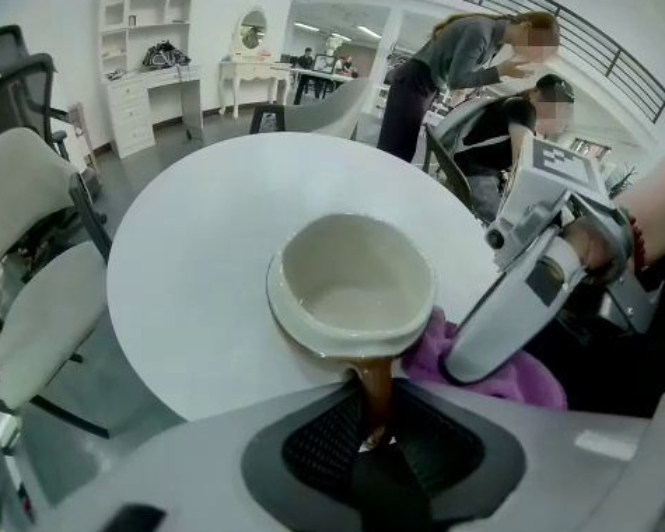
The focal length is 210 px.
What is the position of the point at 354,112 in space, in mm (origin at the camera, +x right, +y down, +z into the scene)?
(48, -435, 533)

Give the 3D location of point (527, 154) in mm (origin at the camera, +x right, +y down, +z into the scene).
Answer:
(139, -88, 108)

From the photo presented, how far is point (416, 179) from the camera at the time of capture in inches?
14.02

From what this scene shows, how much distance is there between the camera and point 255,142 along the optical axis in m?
0.333

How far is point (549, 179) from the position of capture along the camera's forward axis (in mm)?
94

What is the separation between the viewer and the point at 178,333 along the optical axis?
0.484 feet

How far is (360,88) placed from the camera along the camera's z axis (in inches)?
20.79

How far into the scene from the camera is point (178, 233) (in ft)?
0.640

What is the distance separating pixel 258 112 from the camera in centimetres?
75.6

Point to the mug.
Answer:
(349,293)

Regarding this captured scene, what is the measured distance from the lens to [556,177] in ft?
0.303
